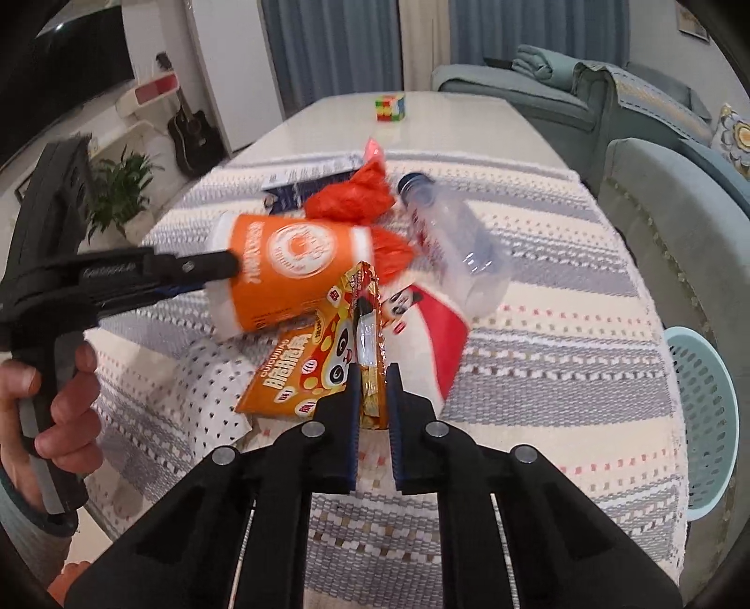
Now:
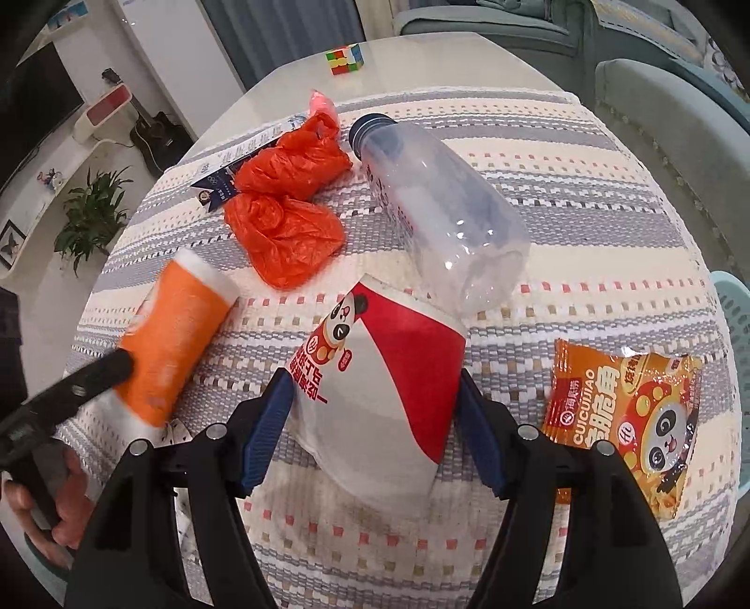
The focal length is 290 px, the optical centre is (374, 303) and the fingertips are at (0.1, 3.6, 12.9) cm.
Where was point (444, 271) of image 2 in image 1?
[455, 287]
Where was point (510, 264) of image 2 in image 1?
[498, 289]
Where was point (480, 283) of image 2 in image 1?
[477, 298]
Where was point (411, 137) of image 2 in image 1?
[442, 196]
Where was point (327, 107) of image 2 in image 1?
[380, 157]
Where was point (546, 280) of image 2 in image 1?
[522, 305]
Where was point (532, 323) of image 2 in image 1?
[509, 329]
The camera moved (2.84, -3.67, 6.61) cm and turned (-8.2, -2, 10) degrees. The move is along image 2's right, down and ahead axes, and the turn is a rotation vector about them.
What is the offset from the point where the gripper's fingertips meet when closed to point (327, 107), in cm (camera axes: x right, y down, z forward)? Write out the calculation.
Match in image 1: (380, 157)
Lens distortion: too large to triangulate
Estimated depth ≈ 23.5 cm
Right of the camera ≈ -4.7 cm
Down from the camera ≈ -19.4 cm
From the fingertips = (right, down, depth) - fingertips = (-4.7, -19.4, 23.5) - (0.1, 3.6, 12.9) = (-4.8, -23.0, 10.6) cm
Between the fingers? no
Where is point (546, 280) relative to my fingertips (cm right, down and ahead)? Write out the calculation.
Match in image 1: (522, 305)
Lens distortion: significant, but it mostly cancels in the depth
Corrected for the turn = (522, 305) rotated by (8.2, 2, -10) degrees = (532, 235)
Shift in y = 235 - 280 = -45 px
Pixels from centre = 235 - 303 = -68 px
Depth = (focal length * move down - pixels from centre * move ahead) / shift = (290 * (-3.67) - (-68) * 6.61) / (-45) = (-1064.3 - (-449.48)) / (-45) = -614.82 / (-45) = 13.7 cm
Right of the camera ≈ 9.4 cm
Down from the camera ≈ -1.2 cm
From the fingertips = (right, down, depth) - fingertips = (9.4, -1.2, 13.7) - (0.1, 3.6, 12.9) = (9.3, -4.8, 0.8) cm
Between the fingers? no
